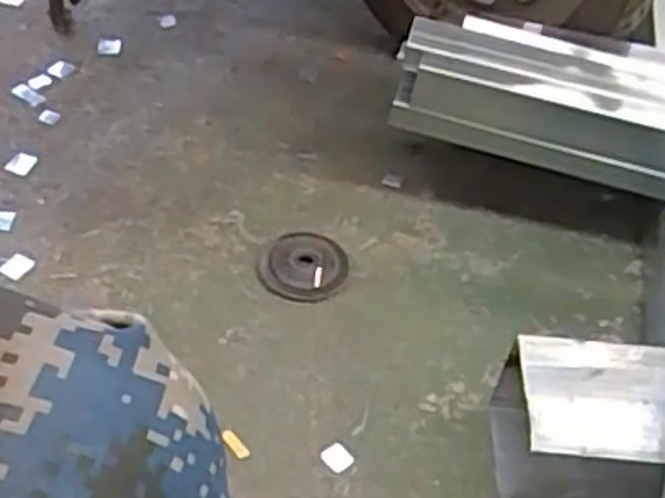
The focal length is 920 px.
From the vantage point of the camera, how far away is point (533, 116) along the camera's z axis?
0.868 meters

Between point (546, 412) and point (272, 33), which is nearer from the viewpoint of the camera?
point (546, 412)

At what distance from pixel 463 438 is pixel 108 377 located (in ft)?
1.893

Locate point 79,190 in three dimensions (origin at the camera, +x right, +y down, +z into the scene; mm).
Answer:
(-281, -65, 1011)

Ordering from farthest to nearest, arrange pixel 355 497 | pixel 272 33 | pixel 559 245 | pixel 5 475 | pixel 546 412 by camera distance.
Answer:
1. pixel 272 33
2. pixel 559 245
3. pixel 355 497
4. pixel 546 412
5. pixel 5 475

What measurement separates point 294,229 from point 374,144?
0.167 metres

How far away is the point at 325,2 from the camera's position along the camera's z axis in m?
1.289

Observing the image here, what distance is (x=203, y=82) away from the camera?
1.114m

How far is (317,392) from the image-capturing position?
839mm

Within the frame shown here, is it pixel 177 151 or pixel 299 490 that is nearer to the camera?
pixel 299 490

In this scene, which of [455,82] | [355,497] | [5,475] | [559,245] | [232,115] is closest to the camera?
[5,475]

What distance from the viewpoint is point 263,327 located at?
0.886 meters

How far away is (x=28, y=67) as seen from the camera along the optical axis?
1.167m

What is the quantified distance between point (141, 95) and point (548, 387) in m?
0.661

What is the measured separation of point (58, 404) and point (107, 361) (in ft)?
0.080

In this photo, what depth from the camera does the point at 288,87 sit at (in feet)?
3.688

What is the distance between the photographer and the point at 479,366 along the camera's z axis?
2.840ft

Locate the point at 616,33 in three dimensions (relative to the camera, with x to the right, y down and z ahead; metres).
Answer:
(0.309, -0.235, 1.030)

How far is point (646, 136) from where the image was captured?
2.805 feet

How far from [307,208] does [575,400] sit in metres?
0.436

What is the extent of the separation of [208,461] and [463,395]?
0.584m

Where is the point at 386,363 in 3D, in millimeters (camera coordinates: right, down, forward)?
(50, 108, 868)

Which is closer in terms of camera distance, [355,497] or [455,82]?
[355,497]
